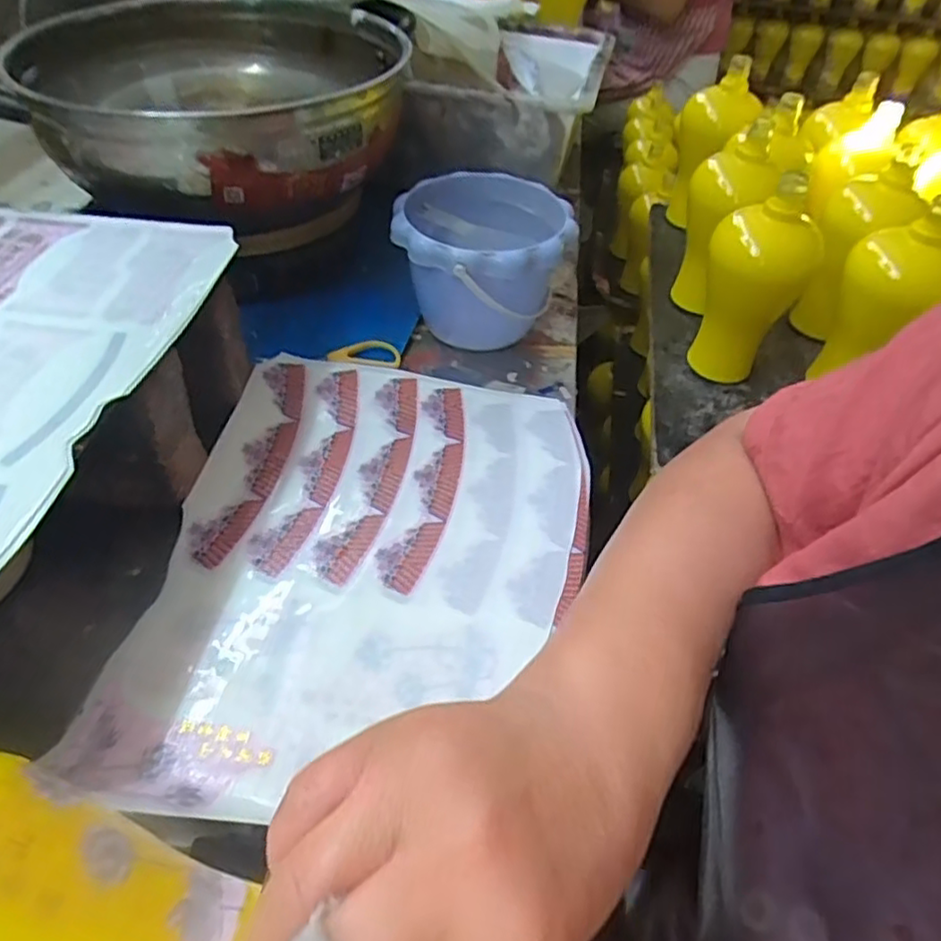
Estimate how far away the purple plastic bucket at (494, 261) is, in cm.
61.0
